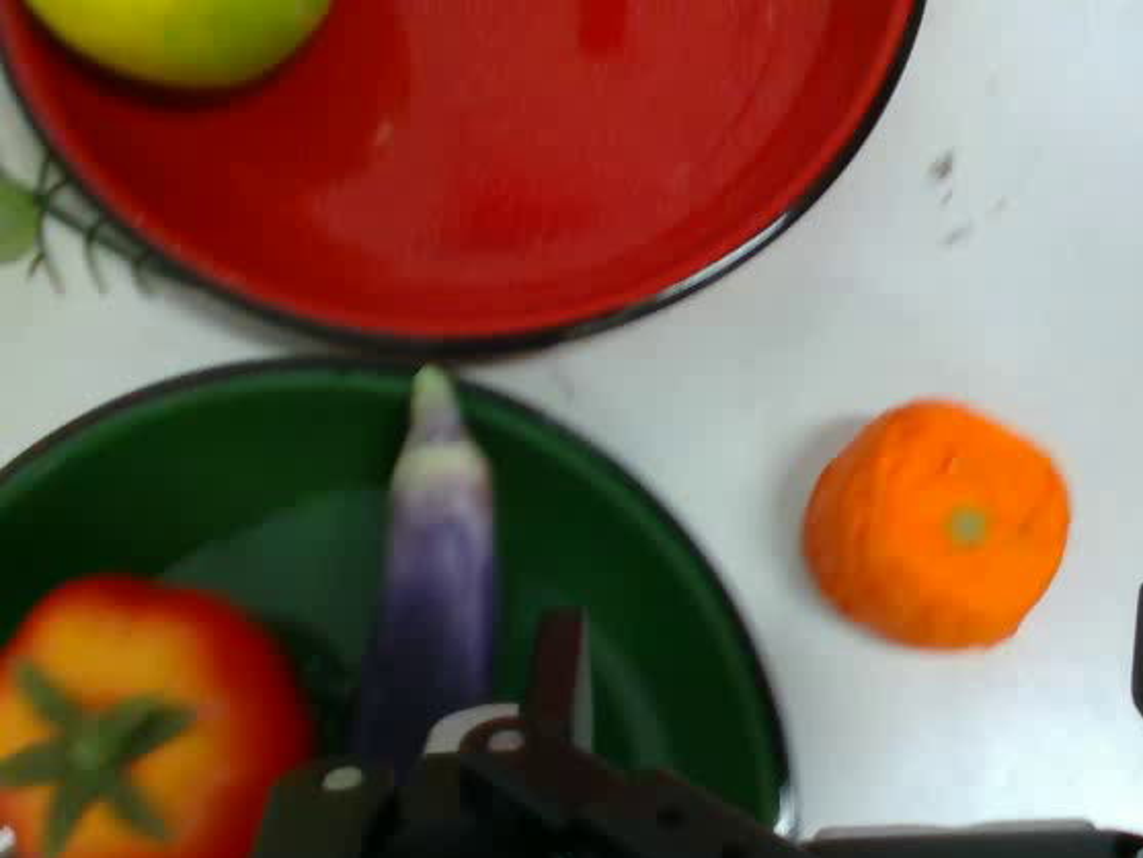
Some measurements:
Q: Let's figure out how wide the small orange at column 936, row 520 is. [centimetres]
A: 5.8
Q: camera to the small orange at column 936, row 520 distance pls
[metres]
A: 0.276
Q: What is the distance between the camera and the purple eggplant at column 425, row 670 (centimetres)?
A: 26.7
